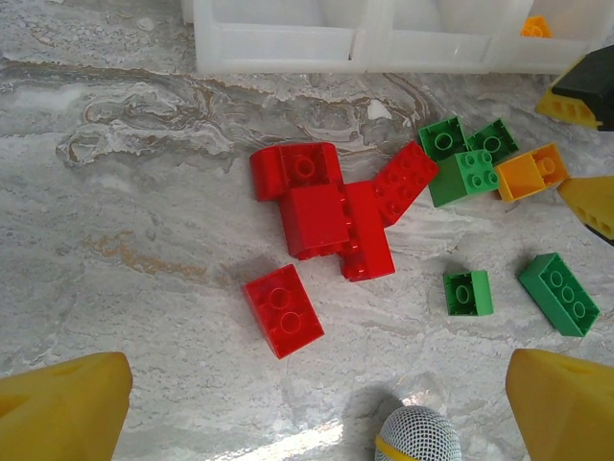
Operator: Would reaching the green brick @ (549, 280) require the gripper fingertips to move farther than 10 centimetres in a straight line?
A. Yes B. No
Robot: A. Yes
Operator: Horizontally in the photo, is the path from the red lego @ (280, 304) to the orange lego @ (535, 170) to the right or to the left?
A. left B. right
Robot: B. right
Operator: Relative to where the orange lego @ (535, 170) is in the frame, is the green brick @ (549, 280) up or down?
A. down B. up
Robot: A. down
